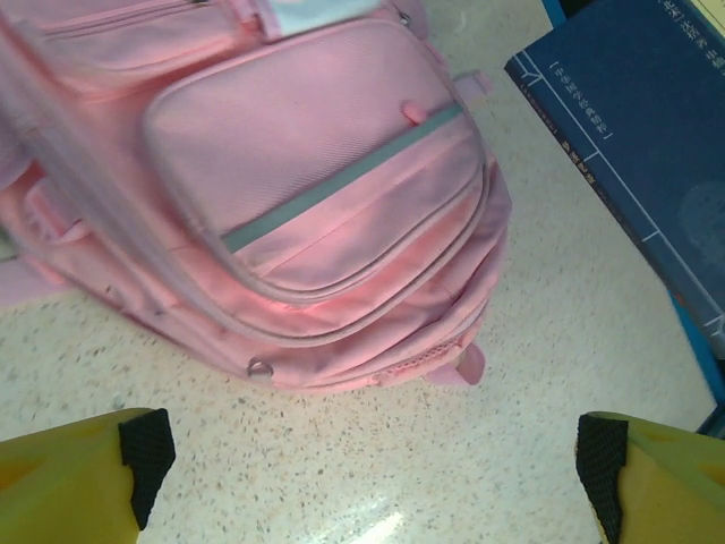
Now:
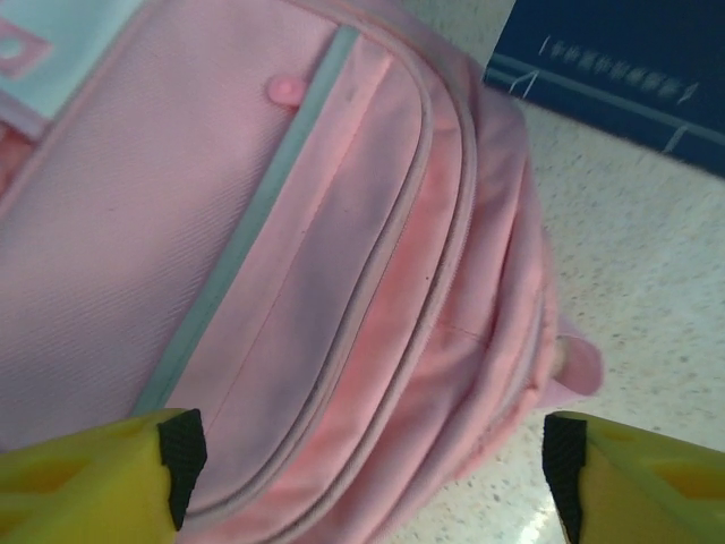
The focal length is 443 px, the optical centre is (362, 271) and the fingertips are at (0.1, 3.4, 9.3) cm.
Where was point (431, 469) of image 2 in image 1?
[401, 349]
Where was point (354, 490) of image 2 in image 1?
[354, 337]
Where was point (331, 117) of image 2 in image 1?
[434, 139]
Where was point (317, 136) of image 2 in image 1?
[423, 143]
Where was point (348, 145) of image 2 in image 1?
[435, 158]
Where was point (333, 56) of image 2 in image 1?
[447, 112]
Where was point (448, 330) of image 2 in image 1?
[435, 285]
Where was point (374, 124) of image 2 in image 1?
[452, 156]
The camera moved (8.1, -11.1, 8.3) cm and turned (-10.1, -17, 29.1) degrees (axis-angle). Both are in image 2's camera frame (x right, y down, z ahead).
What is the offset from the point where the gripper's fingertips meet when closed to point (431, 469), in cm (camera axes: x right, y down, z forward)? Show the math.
In image 1: (401, 349)
Lens distortion: small
Corrected for the turn = (401, 349) rotated by (10.1, 17, -29.1) degrees = (551, 211)
Parallax in y = 211 − 469 = -258 px
Pixels from centre = 211 − 271 = -60 px
Depth = (focal length × move down − pixels from centre × move ahead) / parallax = (443 × (-11.1) − (-60) × 8.3) / (-258) = (-4917.3 − (-498)) / (-258) = -4419.3 / (-258) = 17.1 cm
Right of the camera = (x − centre x) × depth / focal length = (431 − 362) × 17.1 / 443 = 2.7 cm
Down from the camera = (y − centre y) × depth / focal length = (469 − 271) × 17.1 / 443 = 7.6 cm
Offset = (right, down, depth) − fingertips = (2.7, 7.6, 17.1) − (0.1, 3.4, 9.3) = (2.6, 4.2, 7.8) cm
Between the fingers? no
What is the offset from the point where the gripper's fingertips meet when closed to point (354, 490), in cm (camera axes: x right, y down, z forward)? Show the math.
In image 1: (354, 337)
Lens distortion: small
Corrected for the turn = (354, 337) rotated by (10.1, 17, -29.1) degrees = (498, 224)
Parallax in y = 224 − 490 = -266 px
Pixels from centre = 224 − 271 = -47 px
Depth = (focal length × move down − pixels from centre × move ahead) / parallax = (443 × (-11.1) − (-47) × 8.3) / (-266) = (-4917.3 − (-390.1)) / (-266) = -4527.2 / (-266) = 17.0 cm
Right of the camera = (x − centre x) × depth / focal length = (354 − 362) × 17.0 / 443 = -0.3 cm
Down from the camera = (y − centre y) × depth / focal length = (490 − 271) × 17.0 / 443 = 8.4 cm
Offset = (right, down, depth) − fingertips = (-0.3, 8.4, 17.0) − (0.1, 3.4, 9.3) = (-0.4, 5.0, 7.7) cm
Between the fingers? no
